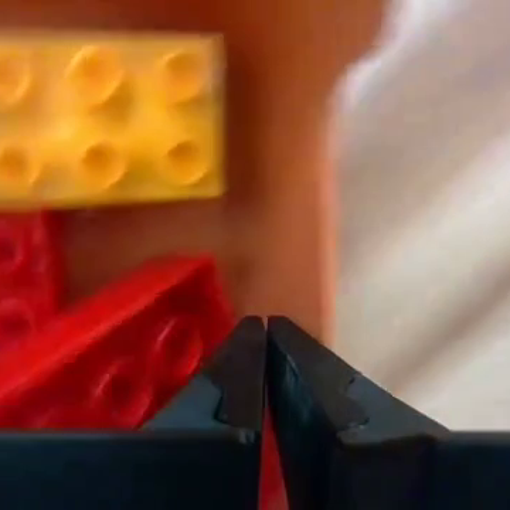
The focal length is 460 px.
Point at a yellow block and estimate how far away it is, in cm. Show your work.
Location: (34, 119)
Opposite edges: (43, 31), (43, 207)
Apparent size = 207 - 31 = 176 px
Real size ≈ 3.6 cm
Distance = focal length * real size / apparent size = 460 * 3.6 / 176 = 9.4 cm
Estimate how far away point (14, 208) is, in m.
0.102
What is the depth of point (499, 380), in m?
0.152
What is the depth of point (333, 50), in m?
0.115
